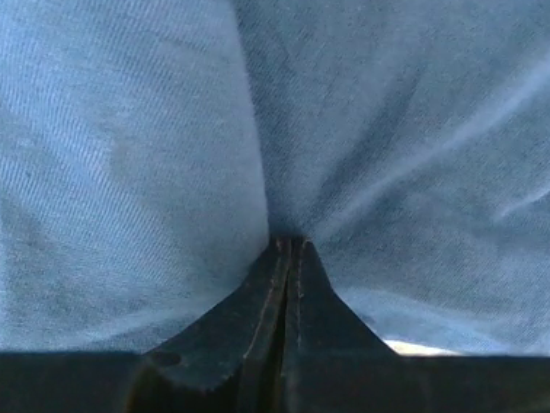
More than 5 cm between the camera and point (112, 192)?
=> yes
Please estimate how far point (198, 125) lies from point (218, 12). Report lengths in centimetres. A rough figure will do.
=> approx 2 cm
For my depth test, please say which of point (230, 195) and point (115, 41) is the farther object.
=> Looks like point (230, 195).
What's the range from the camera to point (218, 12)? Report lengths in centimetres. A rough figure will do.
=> Depth: 10 cm.
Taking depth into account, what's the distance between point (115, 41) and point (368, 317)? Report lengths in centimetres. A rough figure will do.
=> Close to 11 cm.
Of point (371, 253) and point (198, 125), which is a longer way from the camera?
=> Point (371, 253) is further.
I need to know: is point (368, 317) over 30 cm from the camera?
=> no
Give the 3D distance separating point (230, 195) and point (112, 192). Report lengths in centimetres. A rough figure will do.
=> About 2 cm.
